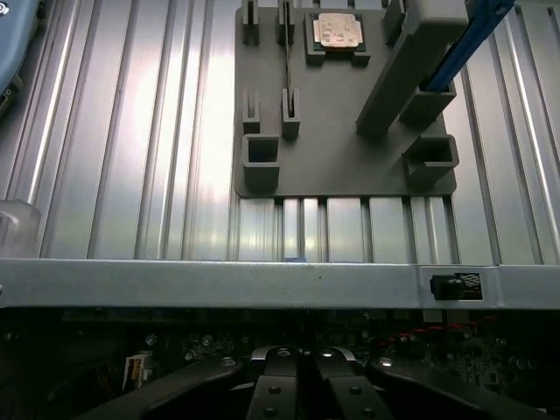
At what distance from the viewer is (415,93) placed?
308 mm

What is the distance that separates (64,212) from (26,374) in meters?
0.190

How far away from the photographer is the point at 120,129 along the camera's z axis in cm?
33.1

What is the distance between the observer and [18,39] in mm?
315

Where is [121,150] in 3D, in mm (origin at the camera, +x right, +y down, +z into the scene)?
(-150, -61, 325)

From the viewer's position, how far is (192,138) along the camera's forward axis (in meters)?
0.334

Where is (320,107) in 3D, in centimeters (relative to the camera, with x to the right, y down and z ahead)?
(4.2, -10.8, 34.5)

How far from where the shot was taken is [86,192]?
0.310 m

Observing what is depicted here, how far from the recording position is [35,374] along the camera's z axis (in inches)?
5.99

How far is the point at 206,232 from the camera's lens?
306 mm

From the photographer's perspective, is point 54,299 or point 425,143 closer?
point 54,299

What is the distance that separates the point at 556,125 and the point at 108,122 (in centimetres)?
45.7

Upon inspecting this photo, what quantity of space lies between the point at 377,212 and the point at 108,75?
30.2 centimetres

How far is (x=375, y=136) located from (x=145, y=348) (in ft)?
0.903

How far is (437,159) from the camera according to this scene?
0.307m

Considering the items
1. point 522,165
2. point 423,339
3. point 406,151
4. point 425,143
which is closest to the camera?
point 423,339

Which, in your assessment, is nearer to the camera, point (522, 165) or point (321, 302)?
point (321, 302)

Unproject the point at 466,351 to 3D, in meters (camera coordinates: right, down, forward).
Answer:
(0.146, 0.107, 0.266)

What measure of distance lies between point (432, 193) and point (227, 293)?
0.262m

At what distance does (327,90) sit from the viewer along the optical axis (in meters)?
0.351

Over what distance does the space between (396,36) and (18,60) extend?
14.50 inches

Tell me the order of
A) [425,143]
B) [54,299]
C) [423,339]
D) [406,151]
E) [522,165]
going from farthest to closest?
[522,165] > [406,151] > [425,143] > [423,339] > [54,299]
